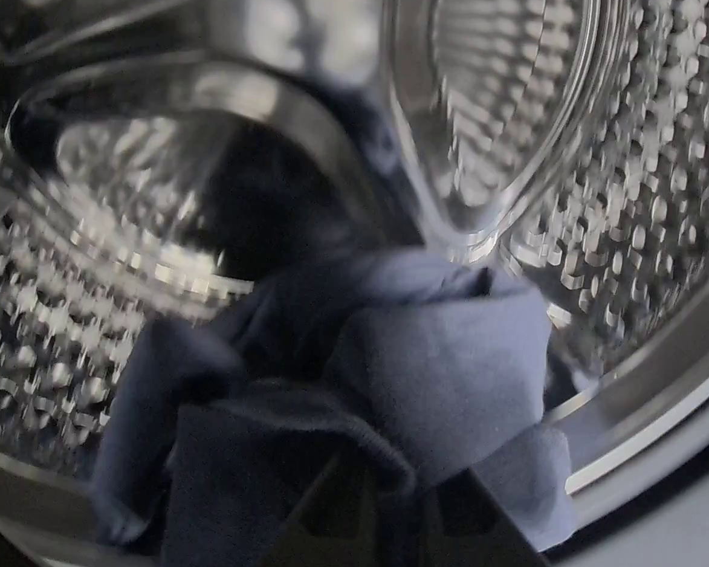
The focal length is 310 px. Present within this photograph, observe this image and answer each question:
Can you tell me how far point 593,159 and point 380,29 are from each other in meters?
0.23

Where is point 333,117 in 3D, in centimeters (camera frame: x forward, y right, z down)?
(19.9, -1.6, -11.4)

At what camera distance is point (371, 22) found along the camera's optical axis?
149 mm

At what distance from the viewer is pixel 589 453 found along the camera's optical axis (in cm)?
10.3

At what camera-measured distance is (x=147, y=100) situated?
170 millimetres

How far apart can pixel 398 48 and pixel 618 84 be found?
21.4cm

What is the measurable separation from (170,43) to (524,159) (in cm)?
31.8

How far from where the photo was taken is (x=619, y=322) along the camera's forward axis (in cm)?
20.5

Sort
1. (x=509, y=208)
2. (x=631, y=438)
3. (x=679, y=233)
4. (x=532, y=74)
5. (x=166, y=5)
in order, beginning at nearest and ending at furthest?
(x=631, y=438) → (x=166, y=5) → (x=679, y=233) → (x=532, y=74) → (x=509, y=208)

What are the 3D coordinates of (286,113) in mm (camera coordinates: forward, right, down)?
(192, -48, -113)

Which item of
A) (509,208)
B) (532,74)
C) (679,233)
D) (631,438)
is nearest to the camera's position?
(631,438)

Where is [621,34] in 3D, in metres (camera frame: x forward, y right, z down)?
(0.162, 0.229, -0.215)

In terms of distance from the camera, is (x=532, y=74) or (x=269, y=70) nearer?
(x=269, y=70)

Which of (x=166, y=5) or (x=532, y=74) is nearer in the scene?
(x=166, y=5)

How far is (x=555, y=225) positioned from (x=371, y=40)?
0.24 metres

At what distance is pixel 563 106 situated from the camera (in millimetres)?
237

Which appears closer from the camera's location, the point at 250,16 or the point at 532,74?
the point at 250,16

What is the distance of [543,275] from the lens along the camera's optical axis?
27.7 cm

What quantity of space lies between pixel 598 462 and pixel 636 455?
0.054ft

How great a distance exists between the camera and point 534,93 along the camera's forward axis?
238 mm

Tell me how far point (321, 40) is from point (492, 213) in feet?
0.78

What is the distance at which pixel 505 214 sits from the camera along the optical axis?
310mm

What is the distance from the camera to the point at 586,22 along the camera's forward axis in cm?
17.3
